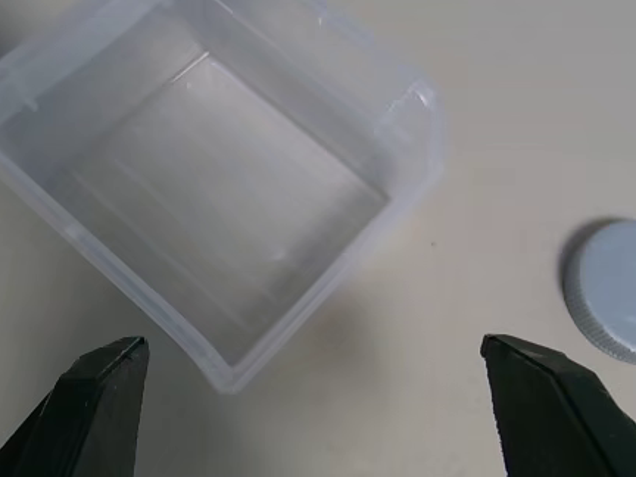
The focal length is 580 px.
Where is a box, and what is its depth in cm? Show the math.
Position in the image: (200, 193)
Opposite edges: (83, 3), (349, 263)
Span in pixels = √((349 - 83)² + (263 - 3)²) = 372 px
Real span ≈ 13.1 cm
Depth = focal length × real span / span in pixels = 580 × 13.1 / 372 = 20.4 cm
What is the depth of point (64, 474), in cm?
8.5
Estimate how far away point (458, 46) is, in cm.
22.0
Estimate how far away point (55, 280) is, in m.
0.185
